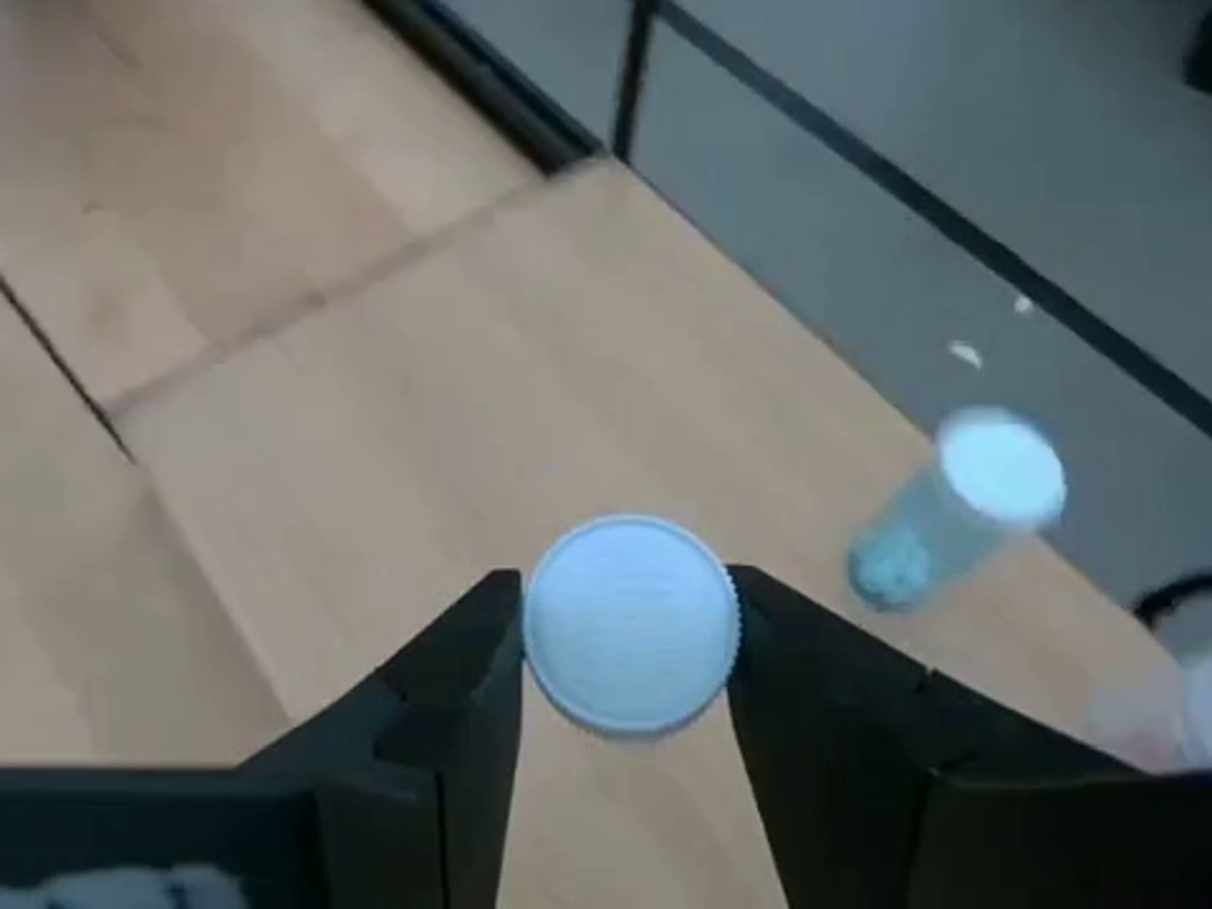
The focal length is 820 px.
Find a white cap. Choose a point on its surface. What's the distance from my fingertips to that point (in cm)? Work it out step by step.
Where the fingertips would meet: pixel (619, 601), depth: about 10.9 cm
White cap: pixel (632, 619), depth: about 9.8 cm
Forward = object depth - fingertip depth = 9.8 - 10.9 = -1.1 cm
Right of the fingertips: about 0.0 cm
Down from the fingertips: about 0.0 cm
Total distance = sqrt(forward^2 + right^2 + down^2) = sqrt((-1.1)^2 + 0.0^2 + 0.0^2) = 1.1 cm
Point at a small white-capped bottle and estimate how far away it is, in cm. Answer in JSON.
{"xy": [986, 493], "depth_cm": 16.7}
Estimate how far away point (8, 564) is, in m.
0.265
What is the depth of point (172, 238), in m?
0.335
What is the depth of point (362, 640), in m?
0.211
